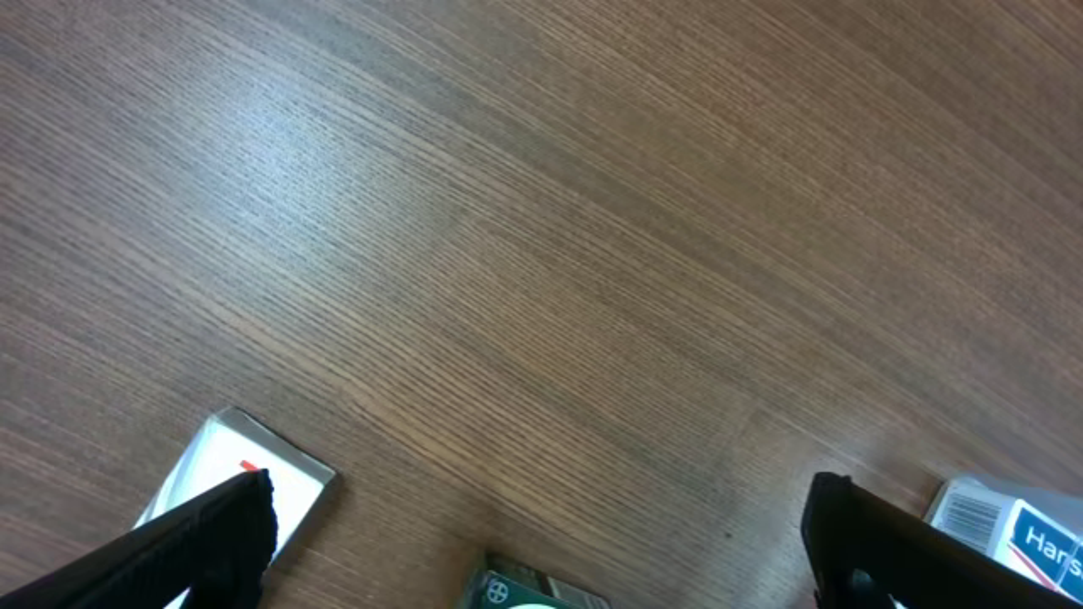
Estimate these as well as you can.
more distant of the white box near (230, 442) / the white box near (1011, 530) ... the white box near (1011, 530)
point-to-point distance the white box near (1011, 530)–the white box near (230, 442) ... 31.8 cm
